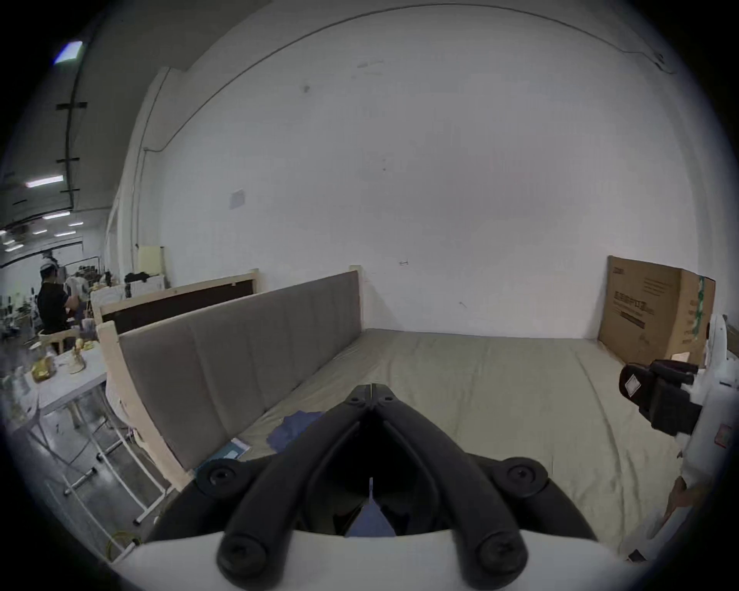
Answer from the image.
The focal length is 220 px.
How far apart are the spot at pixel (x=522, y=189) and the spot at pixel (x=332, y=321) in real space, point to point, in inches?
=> roughly 45.6 inches
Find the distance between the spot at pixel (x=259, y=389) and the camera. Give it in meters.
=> roughly 0.551 meters
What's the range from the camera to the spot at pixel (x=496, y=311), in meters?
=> roughly 1.043 meters
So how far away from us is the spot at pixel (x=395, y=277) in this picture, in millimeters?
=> roughly 1209 millimeters
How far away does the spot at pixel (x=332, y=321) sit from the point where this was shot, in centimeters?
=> roughly 95.1 centimeters
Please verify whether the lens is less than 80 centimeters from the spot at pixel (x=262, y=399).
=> yes
